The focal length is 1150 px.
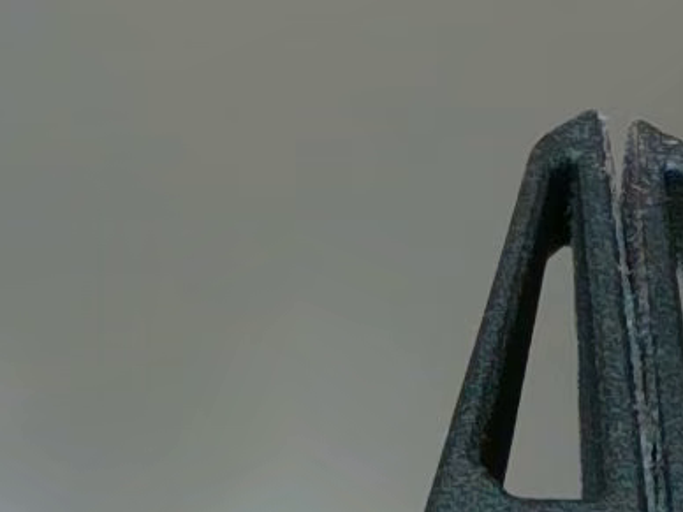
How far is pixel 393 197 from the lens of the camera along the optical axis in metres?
0.429

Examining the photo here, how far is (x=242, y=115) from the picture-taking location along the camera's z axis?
0.411m

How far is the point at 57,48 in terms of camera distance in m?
0.408

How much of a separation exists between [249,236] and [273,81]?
9.3cm

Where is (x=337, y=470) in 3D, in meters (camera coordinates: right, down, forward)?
(0.000, 0.114, 0.624)

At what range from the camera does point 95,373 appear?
597 mm

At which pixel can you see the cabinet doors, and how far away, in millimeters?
[187,73], 401 millimeters

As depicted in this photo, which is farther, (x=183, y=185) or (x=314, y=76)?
(x=183, y=185)

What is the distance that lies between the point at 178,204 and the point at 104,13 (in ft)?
0.321

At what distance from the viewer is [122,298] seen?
531 mm

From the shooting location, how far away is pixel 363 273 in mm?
472

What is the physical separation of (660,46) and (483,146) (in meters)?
0.078

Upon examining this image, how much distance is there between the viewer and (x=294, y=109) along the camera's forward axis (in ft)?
1.320

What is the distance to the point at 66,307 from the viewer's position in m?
0.551

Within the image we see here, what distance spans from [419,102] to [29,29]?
0.134m

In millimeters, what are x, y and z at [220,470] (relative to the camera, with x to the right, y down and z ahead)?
(-63, 117, 655)

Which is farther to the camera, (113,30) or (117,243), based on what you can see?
(117,243)

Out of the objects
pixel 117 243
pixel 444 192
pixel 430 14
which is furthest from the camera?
pixel 117 243
